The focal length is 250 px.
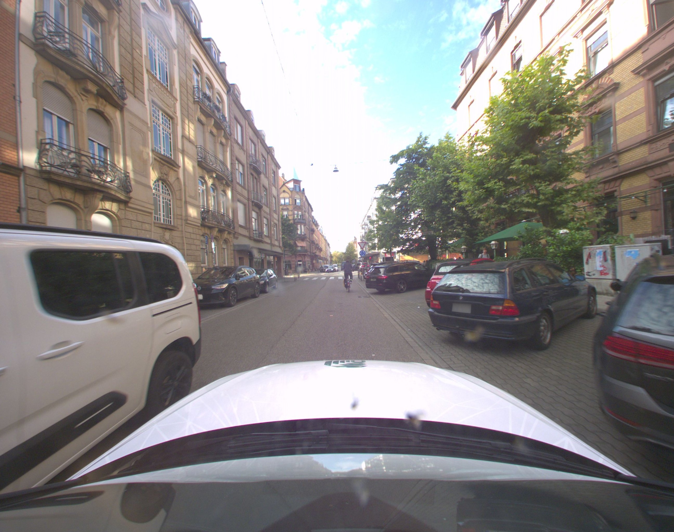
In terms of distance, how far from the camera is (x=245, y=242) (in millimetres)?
21997

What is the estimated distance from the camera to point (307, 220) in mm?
66682

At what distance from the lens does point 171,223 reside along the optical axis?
1295cm

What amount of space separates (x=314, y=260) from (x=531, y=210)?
65520 millimetres

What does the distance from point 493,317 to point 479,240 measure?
13.7 meters

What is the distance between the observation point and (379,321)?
6616 mm

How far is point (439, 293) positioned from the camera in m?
4.64

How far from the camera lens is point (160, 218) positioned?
12.2 m

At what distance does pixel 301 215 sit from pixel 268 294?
155 ft

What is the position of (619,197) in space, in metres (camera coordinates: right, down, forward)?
(10.54, -2.51, 9.57)

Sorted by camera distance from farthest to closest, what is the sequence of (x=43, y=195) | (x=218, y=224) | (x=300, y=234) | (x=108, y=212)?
(x=300, y=234), (x=218, y=224), (x=108, y=212), (x=43, y=195)

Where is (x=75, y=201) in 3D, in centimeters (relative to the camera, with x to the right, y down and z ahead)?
(-832, -194, 789)

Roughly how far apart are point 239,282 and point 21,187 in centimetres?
637

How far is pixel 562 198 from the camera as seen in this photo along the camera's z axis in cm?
958

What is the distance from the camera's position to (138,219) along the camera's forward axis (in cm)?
1042

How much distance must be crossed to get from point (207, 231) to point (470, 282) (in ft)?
51.3

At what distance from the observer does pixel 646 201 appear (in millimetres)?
9583

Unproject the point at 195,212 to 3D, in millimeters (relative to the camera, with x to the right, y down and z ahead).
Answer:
(-8250, -2885, 14195)

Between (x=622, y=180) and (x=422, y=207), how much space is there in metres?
8.97

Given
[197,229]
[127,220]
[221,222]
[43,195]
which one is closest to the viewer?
[43,195]

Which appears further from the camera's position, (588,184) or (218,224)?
(218,224)

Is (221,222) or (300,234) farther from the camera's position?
(300,234)

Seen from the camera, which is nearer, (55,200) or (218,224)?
(55,200)
